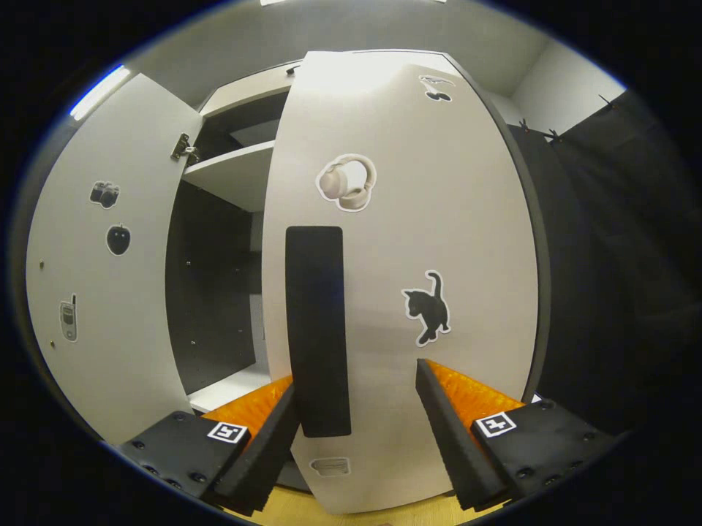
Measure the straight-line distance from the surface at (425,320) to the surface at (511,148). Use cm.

About 23.6 cm.

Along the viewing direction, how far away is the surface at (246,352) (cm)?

About 48.6 cm.

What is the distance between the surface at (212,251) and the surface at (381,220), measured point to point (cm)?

About 38.3 cm.

